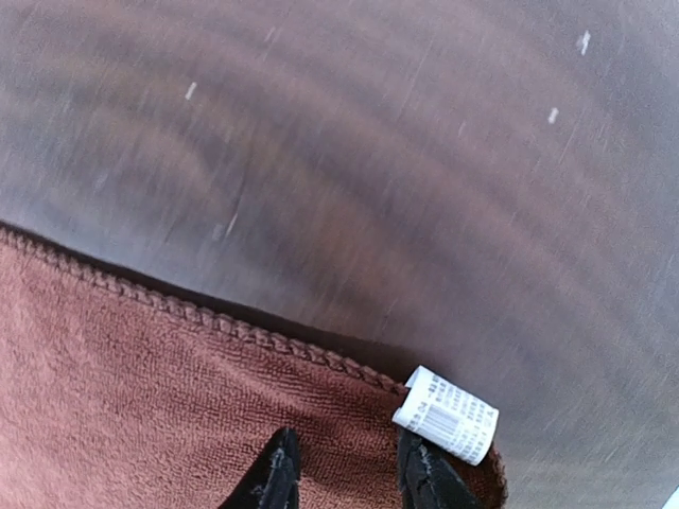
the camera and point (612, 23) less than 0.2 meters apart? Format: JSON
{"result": true}
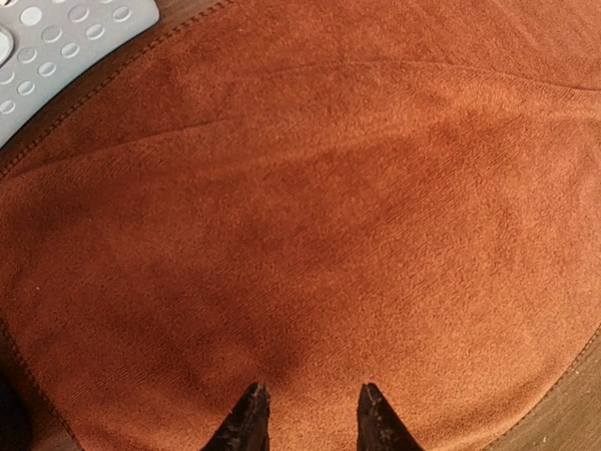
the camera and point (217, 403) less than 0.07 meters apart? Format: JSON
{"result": false}
